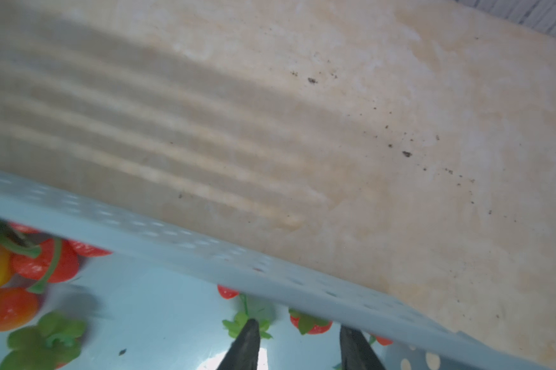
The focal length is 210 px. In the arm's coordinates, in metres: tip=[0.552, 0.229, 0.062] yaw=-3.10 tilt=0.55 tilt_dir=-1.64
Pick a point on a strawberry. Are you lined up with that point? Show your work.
Strawberry: at (310, 325)
Spot straight below the gripper: (299, 289)
Offset right in the image ≈ 0.006 m
Offset up in the image ≈ -0.017 m
Image right, in the arm's axes = (cos(yaw), sin(yaw)) = (cos(-3.10), sin(-3.10)) = (-0.999, -0.042)
Image up, in the arm's axes = (-sin(yaw), cos(yaw)) = (0.042, -0.999)
Move = offset right * image right + offset up * image up = 0.006 * (-0.999, -0.042) + (-0.017) * (0.042, -0.999) = (-0.007, 0.017) m
Target = tip + move = (0.552, 0.229) + (-0.007, 0.017) = (0.545, 0.246) m
Length of the move = sqrt((-0.007)^2 + 0.017^2) = 0.018 m
Lined up (within 0.02 m)? 0.018 < 0.02, so yes
